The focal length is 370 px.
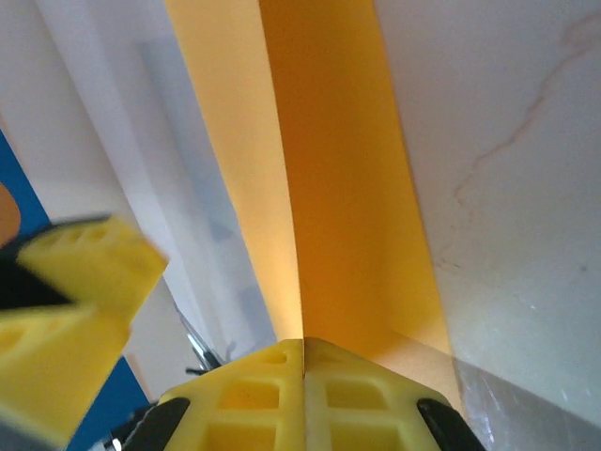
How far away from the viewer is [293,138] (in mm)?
88

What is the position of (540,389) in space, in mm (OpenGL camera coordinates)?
(45, -30, -67)

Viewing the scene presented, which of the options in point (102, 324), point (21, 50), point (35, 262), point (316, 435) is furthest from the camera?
point (21, 50)

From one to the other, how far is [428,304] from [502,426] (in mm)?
30

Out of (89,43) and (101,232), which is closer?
(101,232)

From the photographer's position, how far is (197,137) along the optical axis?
176 millimetres

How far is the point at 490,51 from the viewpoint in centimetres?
5.1

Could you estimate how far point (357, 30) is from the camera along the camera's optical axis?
6.7cm

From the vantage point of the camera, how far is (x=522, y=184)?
0.055m

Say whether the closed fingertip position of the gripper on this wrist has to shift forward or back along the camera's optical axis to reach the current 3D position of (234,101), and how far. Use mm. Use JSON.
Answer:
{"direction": "forward", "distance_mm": 31}

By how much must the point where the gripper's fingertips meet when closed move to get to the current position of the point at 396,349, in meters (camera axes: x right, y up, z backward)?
(0.025, 0.000, -0.006)

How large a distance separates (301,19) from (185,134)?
0.131 m

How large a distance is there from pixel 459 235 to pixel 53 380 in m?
0.117

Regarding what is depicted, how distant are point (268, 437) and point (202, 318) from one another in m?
0.424

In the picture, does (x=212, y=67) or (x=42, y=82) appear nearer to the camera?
(x=212, y=67)

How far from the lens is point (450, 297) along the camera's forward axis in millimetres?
77

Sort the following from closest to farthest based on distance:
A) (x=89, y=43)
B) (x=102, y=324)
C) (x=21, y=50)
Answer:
(x=102, y=324)
(x=89, y=43)
(x=21, y=50)

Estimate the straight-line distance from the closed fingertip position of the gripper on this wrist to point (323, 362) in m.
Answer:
0.017

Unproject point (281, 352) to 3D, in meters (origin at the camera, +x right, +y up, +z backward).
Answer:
(-0.004, -0.028, -0.083)

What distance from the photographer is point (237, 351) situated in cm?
34.2

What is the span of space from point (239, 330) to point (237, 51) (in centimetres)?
22.3

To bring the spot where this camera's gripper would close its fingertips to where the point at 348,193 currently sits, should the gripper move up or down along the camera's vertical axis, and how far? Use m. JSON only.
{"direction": "up", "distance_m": 0.041}

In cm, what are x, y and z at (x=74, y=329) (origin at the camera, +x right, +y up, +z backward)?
(-6.7, -3.1, -11.0)

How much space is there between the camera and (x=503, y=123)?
2.10 inches

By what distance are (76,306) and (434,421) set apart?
16.5cm

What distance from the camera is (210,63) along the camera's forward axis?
12.8cm

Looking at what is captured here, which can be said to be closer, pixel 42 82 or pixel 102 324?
pixel 102 324
